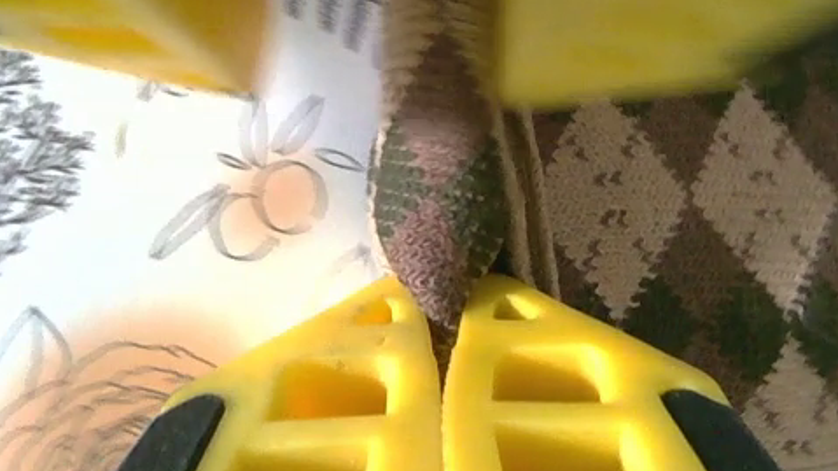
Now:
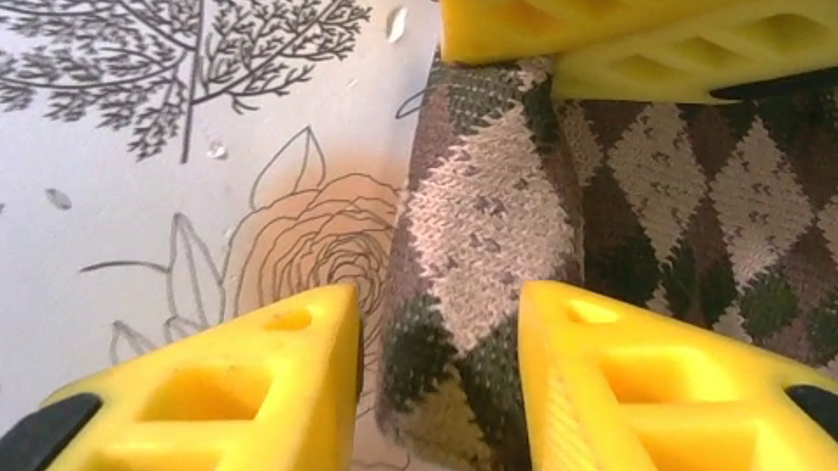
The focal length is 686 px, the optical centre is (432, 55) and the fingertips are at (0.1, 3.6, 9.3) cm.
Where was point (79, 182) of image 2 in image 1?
out of view
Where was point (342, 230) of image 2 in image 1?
[105, 422]
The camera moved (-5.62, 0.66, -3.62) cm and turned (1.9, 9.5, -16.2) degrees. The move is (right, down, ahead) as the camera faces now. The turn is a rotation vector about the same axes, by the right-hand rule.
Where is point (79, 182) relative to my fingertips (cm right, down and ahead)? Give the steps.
Same point in image 1: out of view, so can't triangulate
Estimated depth ≈ 10.2 cm
Right of the camera = (x - centre x) · depth / focal length = (79 - 432) · 10.2 / 686 = -5.2 cm
Down from the camera = (y - centre y) · depth / focal length = (182 - 55) · 10.2 / 686 = 1.9 cm
From the fingertips = (right, down, depth) - fingertips = (-5.2, 1.9, 10.2) - (0.1, 3.6, 9.3) = (-5.3, -1.7, 0.9) cm
Between the fingers? no
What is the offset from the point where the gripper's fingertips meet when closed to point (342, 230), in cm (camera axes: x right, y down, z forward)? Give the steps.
Same point in image 1: (105, 422)
Lens distortion: small
With the camera's turn undone = (105, 422) rotated by (-1.9, -9.5, 16.2) degrees = (-165, 358)
Shift in x = -165 - 342 = -507 px
Pixels from centre = -165 - 432 = -597 px
Depth = (focal length · move right - pixels from centre · move ahead) / shift = (686 · (-5.62) - (-597) · (-3.62)) / (-507) = (-3855.32 - 2161.14) / (-507) = -6016.46 / (-507) = 11.9 cm
Right of the camera = (x - centre x) · depth / focal length = (342 - 432) · 11.9 / 686 = -1.6 cm
Down from the camera = (y - centre y) · depth / focal length = (230 - 55) · 11.9 / 686 = 3.0 cm
From the fingertips = (right, down, depth) - fingertips = (-1.6, 3.0, 11.9) - (0.1, 3.6, 9.3) = (-1.7, -0.6, 2.6) cm
Between the fingers? no
